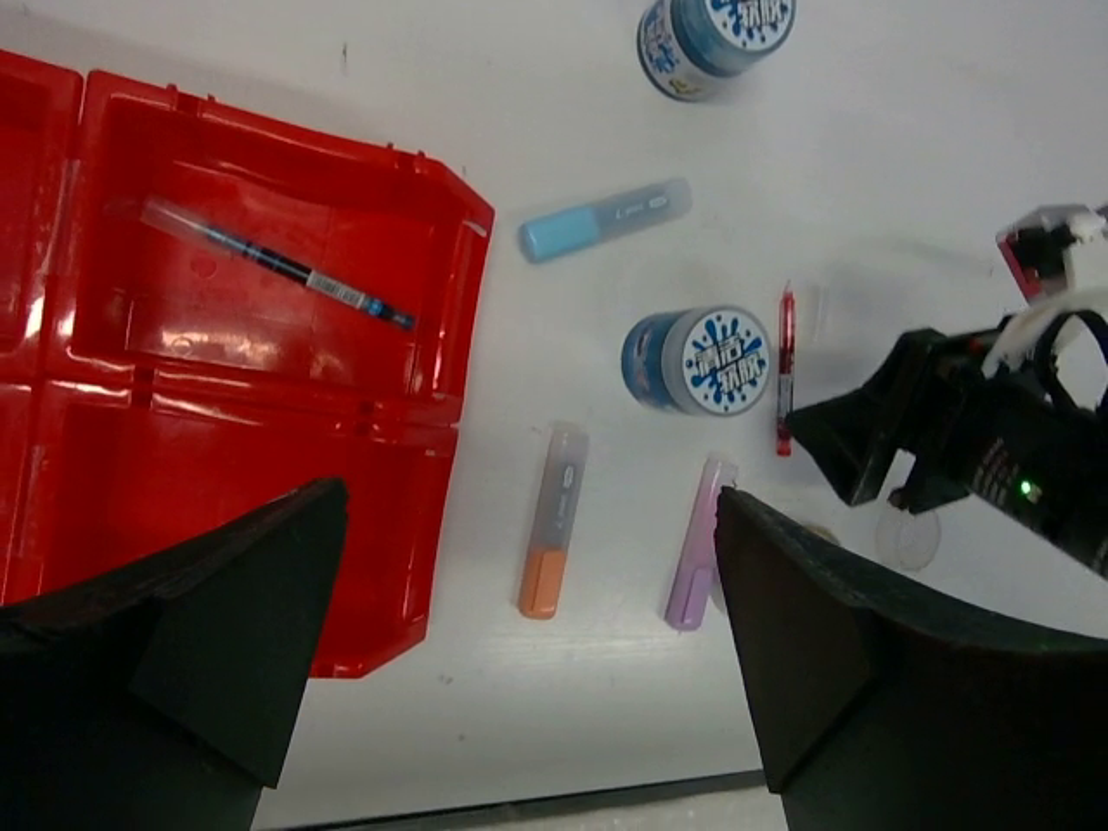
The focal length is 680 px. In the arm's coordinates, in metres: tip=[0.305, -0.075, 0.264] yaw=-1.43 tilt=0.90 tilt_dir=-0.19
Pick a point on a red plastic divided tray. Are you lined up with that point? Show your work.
Red plastic divided tray: pixel (179, 381)
Where the gripper would land if lowered straight down: (397, 440)
Offset right in the picture ≈ -0.089 m
Offset up in the picture ≈ 0.027 m
Picture right, in the arm's axes = (cos(yaw), sin(yaw)) = (cos(-1.43), sin(-1.43)) = (0.140, -0.990)
Picture up, in the arm's axes = (-sin(yaw), cos(yaw)) = (0.990, 0.140)
Move = offset right × picture right + offset up × picture up = -0.089 × (0.140, -0.990) + 0.027 × (0.990, 0.140) = (0.014, 0.092) m
Goal = tip + move = (0.305, -0.075) + (0.014, 0.092) = (0.319, 0.017) m
Distance to move = √(0.014² + 0.092²) = 0.093 m
Lined up (within 0.02 m)? 0.093 ≥ 0.02, so no
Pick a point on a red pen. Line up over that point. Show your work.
Red pen: pixel (786, 355)
Where the gripper would land if lowered straight down: (397, 440)
Offset right in the picture ≈ 0.280 m
Offset up in the picture ≈ 0.049 m
Picture right, in the arm's axes = (cos(yaw), sin(yaw)) = (cos(-1.43), sin(-1.43)) = (0.140, -0.990)
Picture up, in the arm's axes = (-sin(yaw), cos(yaw)) = (0.990, 0.140)
Move = offset right × picture right + offset up × picture up = 0.280 × (0.140, -0.990) + 0.049 × (0.990, 0.140) = (0.088, -0.270) m
Goal = tip + move = (0.305, -0.075) + (0.088, -0.270) = (0.393, -0.345) m
Distance to move = √(0.088² + (-0.270)²) = 0.284 m
Lined up before the move (within 0.02 m)? 0.284 ≥ 0.02, so no
